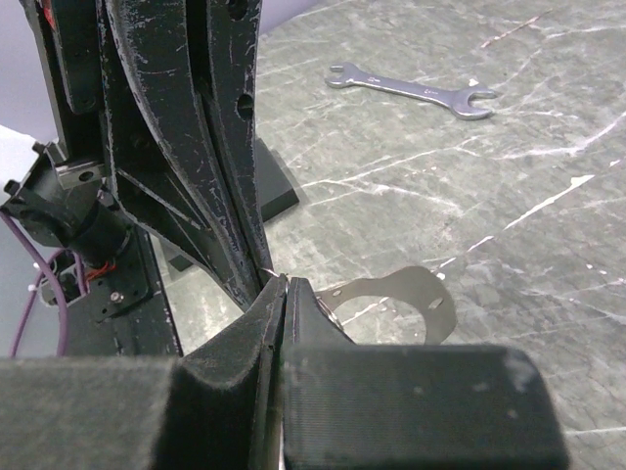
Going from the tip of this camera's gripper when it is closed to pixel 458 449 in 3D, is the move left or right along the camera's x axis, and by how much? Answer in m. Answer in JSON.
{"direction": "right", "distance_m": 0.018}

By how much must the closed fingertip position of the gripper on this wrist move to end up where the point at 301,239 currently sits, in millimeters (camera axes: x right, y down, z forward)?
(-5, -13, 307)

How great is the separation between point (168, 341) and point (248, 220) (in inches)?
12.66

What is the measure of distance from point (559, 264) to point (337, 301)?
198 millimetres

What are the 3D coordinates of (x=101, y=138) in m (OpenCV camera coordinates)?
(-0.088, -0.040, 0.174)

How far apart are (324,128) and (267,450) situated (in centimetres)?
49.5

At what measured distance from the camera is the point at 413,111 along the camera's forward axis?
0.510m

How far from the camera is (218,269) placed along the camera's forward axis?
174mm

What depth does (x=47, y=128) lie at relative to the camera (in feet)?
2.221

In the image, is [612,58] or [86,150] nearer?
[86,150]

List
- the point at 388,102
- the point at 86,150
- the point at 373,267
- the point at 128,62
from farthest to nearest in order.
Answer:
the point at 388,102
the point at 373,267
the point at 86,150
the point at 128,62

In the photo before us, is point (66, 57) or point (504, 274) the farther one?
point (504, 274)

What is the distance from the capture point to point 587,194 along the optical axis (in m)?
0.395

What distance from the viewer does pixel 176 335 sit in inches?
17.24

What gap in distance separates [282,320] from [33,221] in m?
0.391

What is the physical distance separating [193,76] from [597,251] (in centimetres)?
36.9

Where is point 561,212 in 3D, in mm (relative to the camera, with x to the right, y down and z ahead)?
(230, -20, 392)

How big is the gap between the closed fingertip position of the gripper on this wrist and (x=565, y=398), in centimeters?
27.7

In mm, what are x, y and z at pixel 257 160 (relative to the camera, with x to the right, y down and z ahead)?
(-66, -88, 501)

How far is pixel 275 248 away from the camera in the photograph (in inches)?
18.10

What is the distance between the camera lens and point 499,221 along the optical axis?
0.405m

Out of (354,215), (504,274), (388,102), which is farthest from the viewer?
(388,102)

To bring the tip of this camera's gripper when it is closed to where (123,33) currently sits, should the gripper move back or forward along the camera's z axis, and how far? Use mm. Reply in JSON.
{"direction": "back", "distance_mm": 33}

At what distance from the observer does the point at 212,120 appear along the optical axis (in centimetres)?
14.5

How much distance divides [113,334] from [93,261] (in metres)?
0.091

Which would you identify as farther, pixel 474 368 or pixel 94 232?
pixel 94 232

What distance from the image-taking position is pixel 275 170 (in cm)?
48.5
